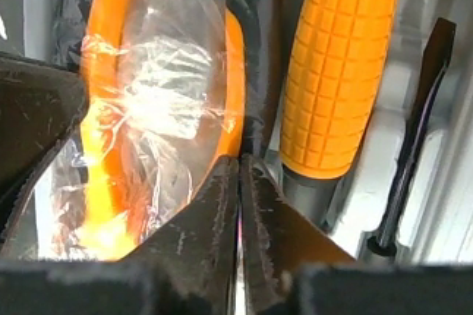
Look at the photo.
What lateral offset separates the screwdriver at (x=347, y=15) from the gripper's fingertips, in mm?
24 millimetres right
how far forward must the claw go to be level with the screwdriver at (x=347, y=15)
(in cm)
1.4 centimetres
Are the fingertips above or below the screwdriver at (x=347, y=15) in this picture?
below
